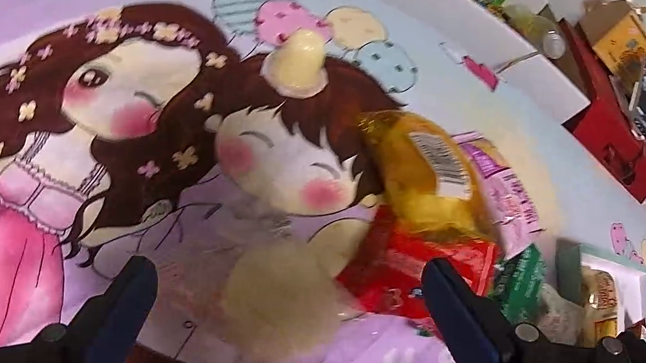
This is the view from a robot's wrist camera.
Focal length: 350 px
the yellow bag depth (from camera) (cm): 17.8
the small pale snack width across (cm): 4.6
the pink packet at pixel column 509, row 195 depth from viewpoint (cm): 21.2
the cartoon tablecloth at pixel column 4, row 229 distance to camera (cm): 14.2
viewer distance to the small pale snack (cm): 22.8
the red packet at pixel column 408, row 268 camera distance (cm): 16.6
